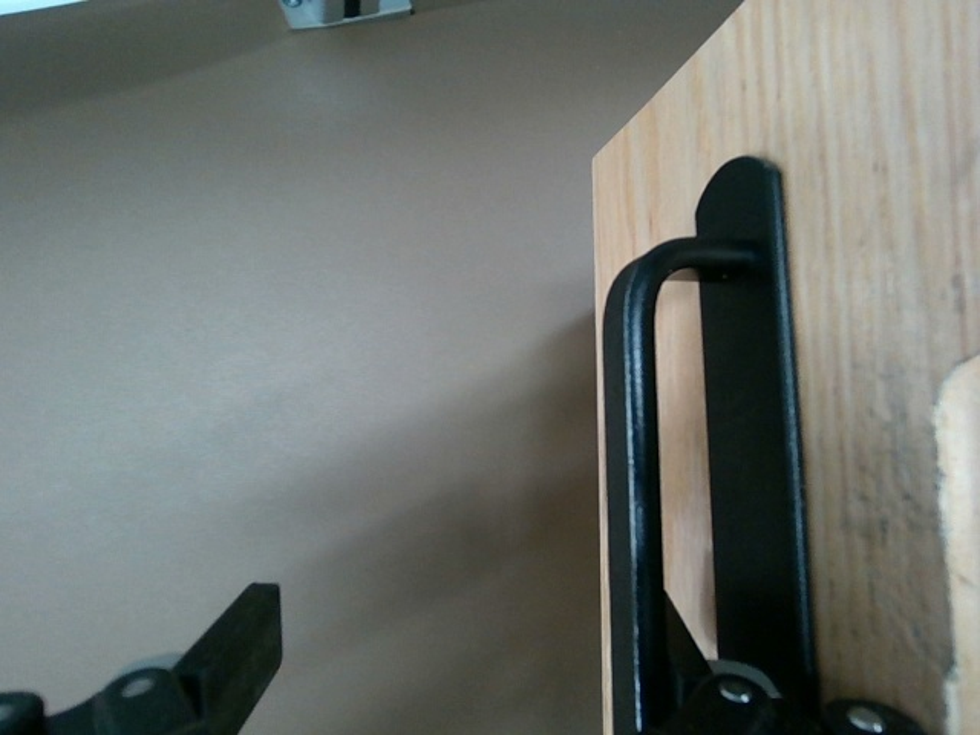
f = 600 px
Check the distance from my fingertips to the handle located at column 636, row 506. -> The gap is 70 millimeters.
